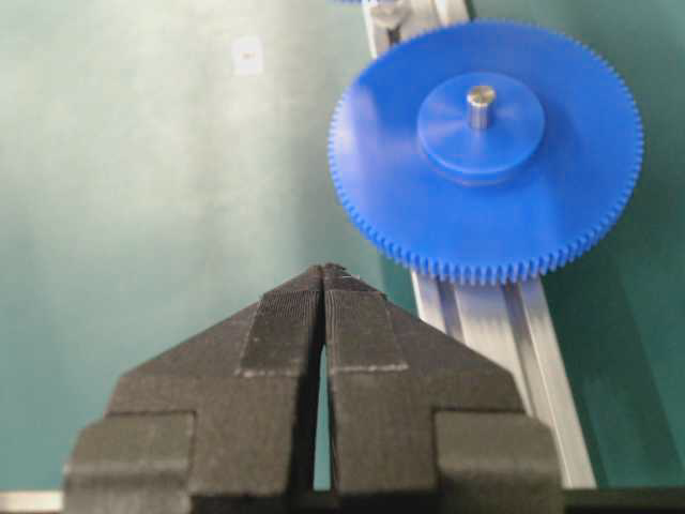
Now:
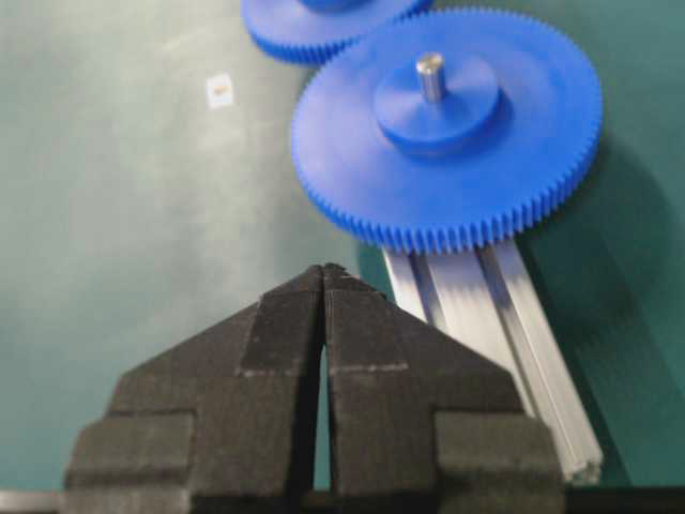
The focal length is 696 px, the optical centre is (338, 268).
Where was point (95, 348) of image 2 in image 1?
[116, 322]
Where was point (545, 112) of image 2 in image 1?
[585, 153]
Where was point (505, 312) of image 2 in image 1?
[523, 345]
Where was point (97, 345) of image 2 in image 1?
[118, 319]
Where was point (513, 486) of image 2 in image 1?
on the gripper
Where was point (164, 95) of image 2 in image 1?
[188, 51]
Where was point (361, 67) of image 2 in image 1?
[405, 73]
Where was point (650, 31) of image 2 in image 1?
out of view
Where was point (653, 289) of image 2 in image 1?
[660, 332]
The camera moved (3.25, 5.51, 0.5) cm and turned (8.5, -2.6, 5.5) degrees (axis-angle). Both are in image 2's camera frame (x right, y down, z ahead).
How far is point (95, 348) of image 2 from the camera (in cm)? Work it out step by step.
In image 1: (116, 322)
Lens distortion: small
Without the rotation = (116, 322) rotated by (-8.5, 2.6, -5.5) degrees = (156, 446)
Parallax in y = 446 − 348 = 98 px
Pixels from centre = 446 − 268 = 178 px
Depth = (focal length × move down − pixels from centre × move ahead) ÷ parallax = (696 × 5.51 − 178 × 0.5) ÷ 98 = (3834.96 − 89) ÷ 98 = 3745.96 ÷ 98 = 38.2 cm
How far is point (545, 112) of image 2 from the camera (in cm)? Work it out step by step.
In image 1: (585, 153)
Lens distortion: small
Without the rotation = (585, 153) rotated by (-8.5, 2.6, -5.5) degrees = (610, 232)
Parallax in y = 232 − 112 = 120 px
Pixels from centre = 232 − 268 = -36 px
Depth = (focal length × move down − pixels from centre × move ahead) ÷ parallax = (696 × 5.51 − (-36) × 0.5) ÷ 120 = (3834.96 − (-18)) ÷ 120 = 3852.96 ÷ 120 = 32.1 cm
